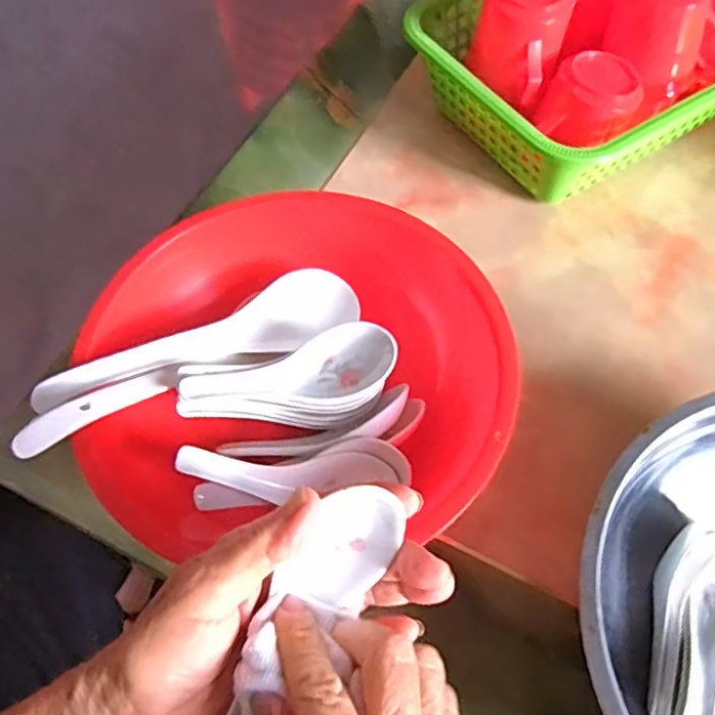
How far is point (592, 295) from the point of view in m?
0.481

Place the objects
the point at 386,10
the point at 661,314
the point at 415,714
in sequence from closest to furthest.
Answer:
the point at 415,714 < the point at 661,314 < the point at 386,10

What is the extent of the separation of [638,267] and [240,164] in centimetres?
33.8

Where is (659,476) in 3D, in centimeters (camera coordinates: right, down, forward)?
(16.9, 6.7, 35.8)

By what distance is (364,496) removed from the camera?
0.889 ft

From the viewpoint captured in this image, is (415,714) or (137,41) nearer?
(415,714)

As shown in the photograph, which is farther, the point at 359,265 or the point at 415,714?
the point at 359,265

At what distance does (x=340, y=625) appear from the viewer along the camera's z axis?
0.253 metres

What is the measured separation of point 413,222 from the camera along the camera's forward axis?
0.411 meters

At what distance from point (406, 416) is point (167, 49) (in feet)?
4.468

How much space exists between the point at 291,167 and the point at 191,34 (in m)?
1.175

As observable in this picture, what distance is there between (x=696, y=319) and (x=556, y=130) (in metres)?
0.174

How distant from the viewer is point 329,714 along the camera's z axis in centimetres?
21.5

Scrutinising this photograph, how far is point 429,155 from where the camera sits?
1.837ft

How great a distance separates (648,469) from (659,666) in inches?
4.06

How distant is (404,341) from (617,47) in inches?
12.06

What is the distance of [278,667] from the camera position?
0.230 m

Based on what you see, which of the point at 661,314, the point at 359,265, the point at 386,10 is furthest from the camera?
the point at 386,10

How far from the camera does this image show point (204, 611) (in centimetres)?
23.0

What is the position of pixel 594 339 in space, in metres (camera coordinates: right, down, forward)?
(0.171, -0.013, 0.461)

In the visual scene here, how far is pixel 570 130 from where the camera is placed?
1.579 feet

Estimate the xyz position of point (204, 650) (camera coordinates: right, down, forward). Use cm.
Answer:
(-5.7, 10.9, 23.1)

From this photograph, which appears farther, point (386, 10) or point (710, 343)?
point (386, 10)
